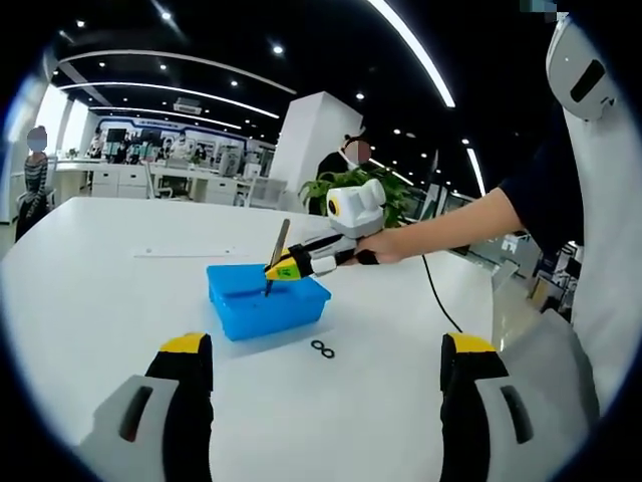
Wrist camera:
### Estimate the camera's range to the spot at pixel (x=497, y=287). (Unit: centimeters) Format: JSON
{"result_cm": 83.9}

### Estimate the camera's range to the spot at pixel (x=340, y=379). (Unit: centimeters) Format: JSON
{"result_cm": 21.7}

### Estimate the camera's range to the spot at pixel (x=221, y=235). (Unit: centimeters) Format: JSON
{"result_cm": 57.8}

